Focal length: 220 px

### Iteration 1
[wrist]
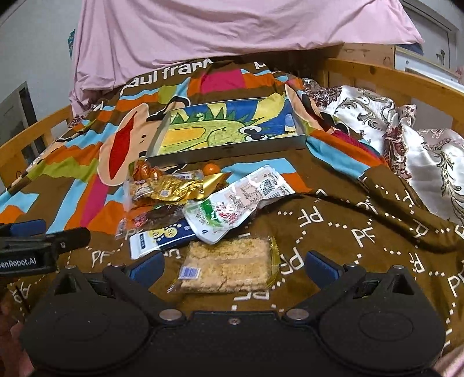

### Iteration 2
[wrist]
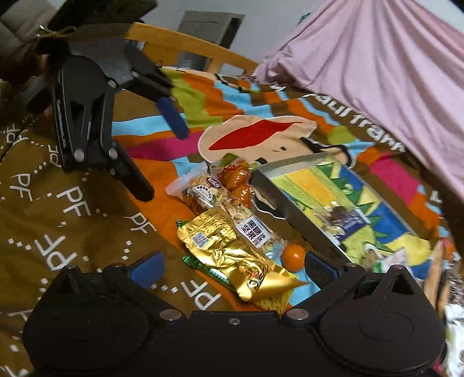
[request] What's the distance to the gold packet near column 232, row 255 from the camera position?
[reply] 19 centimeters
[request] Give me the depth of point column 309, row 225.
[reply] 28 centimeters
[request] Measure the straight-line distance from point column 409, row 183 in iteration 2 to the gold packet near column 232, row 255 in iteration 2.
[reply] 51 centimeters
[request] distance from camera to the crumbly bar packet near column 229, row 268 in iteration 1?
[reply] 21 centimeters
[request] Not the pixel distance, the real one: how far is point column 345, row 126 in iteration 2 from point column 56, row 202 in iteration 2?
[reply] 64 centimeters
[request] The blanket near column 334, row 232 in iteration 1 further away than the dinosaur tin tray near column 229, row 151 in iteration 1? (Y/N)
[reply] N
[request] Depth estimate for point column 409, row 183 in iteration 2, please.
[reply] 42 centimeters
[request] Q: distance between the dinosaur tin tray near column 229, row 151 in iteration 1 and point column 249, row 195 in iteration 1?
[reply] 15 centimeters
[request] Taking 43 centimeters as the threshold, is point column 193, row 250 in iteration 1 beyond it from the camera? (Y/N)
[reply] N
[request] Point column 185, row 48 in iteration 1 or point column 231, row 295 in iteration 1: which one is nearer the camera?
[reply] point column 231, row 295 in iteration 1
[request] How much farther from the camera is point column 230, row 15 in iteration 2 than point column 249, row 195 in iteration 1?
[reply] 85 centimeters
